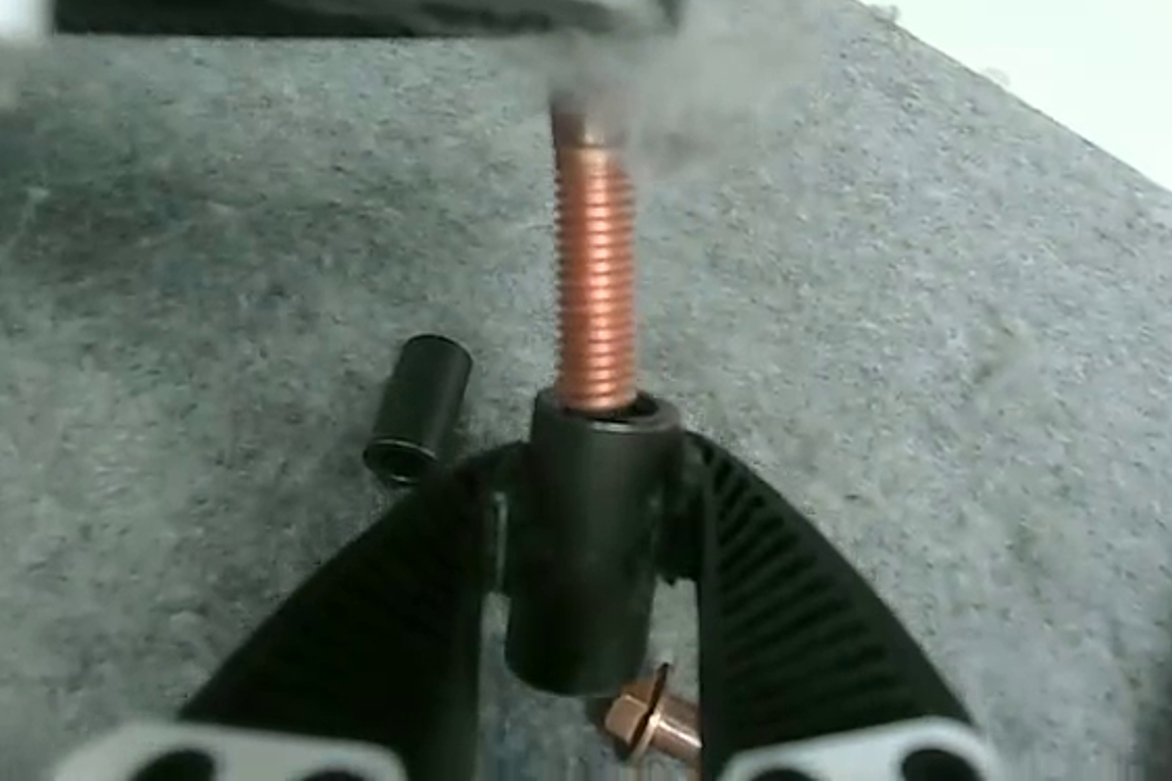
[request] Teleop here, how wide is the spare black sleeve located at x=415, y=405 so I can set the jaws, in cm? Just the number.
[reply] 2
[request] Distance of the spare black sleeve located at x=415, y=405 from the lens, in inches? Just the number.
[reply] 8
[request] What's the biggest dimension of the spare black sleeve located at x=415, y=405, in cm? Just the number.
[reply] 4
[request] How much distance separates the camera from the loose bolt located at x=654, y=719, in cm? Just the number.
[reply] 18
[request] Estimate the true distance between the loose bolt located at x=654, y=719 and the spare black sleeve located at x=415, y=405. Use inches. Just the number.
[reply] 3
